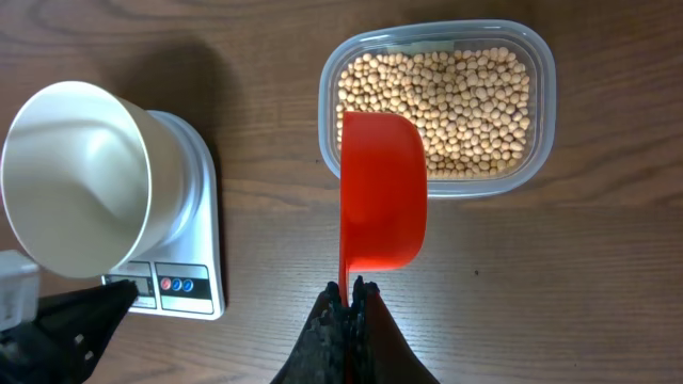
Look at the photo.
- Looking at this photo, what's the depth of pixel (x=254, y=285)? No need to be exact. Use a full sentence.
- The camera sees pixel (x=254, y=285) at a depth of 36cm.
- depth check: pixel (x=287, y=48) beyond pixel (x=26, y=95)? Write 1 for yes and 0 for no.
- 0
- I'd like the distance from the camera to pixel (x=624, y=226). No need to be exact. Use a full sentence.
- Measured from the camera, pixel (x=624, y=226) is 27cm away.
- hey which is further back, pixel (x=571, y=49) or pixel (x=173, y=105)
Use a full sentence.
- Between pixel (x=571, y=49) and pixel (x=173, y=105), the one lying at greater depth is pixel (x=173, y=105).
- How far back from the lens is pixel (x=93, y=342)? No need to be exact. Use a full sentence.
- Relative to the camera, pixel (x=93, y=342) sits at a depth of 28cm.
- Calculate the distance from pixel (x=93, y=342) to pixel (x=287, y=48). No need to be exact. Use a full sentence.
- As the crow flies, pixel (x=93, y=342) to pixel (x=287, y=48) is 31cm.
